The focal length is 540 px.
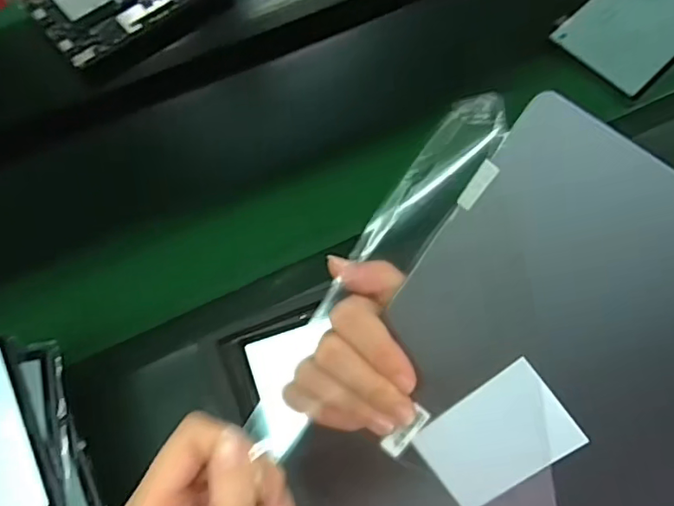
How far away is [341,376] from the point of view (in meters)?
0.235

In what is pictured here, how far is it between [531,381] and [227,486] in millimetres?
131

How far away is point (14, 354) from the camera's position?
483mm

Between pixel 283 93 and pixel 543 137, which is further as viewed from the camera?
pixel 283 93

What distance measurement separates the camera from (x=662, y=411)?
22.1 cm

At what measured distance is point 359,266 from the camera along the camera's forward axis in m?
0.248

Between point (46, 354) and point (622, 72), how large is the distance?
0.828m

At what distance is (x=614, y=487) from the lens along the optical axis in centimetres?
22.8

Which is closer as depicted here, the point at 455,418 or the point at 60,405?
the point at 455,418

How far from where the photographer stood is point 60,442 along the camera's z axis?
1.535ft

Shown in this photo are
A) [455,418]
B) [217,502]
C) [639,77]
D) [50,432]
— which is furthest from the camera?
[639,77]

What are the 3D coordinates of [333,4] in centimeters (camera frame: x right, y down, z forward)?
(-0.2, -40.5, 97.0)

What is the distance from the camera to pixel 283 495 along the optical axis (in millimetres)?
218

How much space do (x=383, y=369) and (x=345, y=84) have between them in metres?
0.893

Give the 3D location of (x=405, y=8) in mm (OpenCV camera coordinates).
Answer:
(120, -407, 980)

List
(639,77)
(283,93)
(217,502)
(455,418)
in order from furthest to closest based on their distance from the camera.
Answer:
(283,93) → (639,77) → (455,418) → (217,502)

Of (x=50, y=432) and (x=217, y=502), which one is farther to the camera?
(x=50, y=432)

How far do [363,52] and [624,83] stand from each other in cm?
44.5

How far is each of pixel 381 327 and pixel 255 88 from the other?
883 mm

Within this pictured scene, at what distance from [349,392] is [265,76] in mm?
890

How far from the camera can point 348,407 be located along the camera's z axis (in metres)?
0.242

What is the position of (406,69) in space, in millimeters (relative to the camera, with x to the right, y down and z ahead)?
(131, -327, 1040)

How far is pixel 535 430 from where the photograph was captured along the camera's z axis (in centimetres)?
21.8
